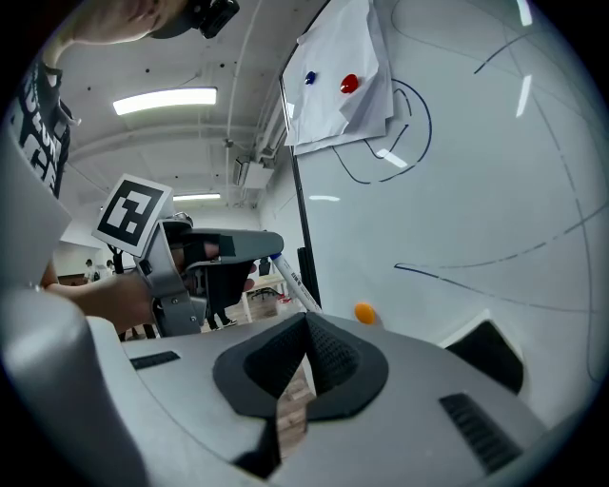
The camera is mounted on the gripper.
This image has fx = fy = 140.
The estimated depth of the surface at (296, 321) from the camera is 89 mm.
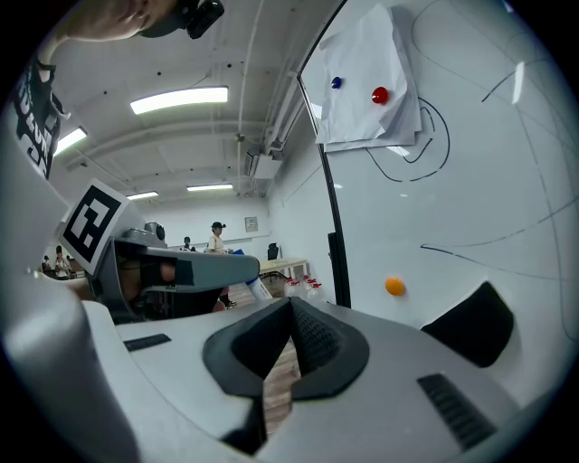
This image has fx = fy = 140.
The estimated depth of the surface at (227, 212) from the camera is 4360 mm.
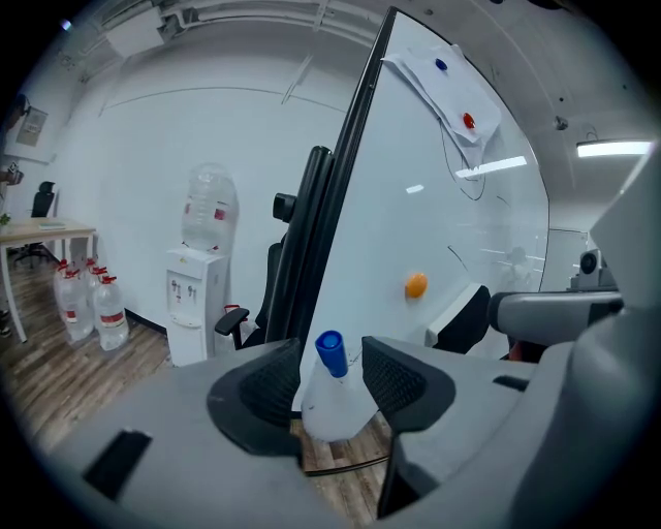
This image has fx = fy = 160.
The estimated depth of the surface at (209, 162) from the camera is 643 mm.
